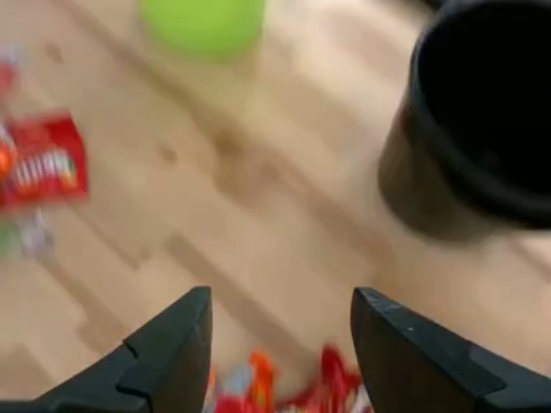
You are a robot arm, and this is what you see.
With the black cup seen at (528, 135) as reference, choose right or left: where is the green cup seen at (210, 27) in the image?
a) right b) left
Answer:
b) left
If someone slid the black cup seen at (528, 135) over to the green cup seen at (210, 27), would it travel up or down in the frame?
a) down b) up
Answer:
b) up
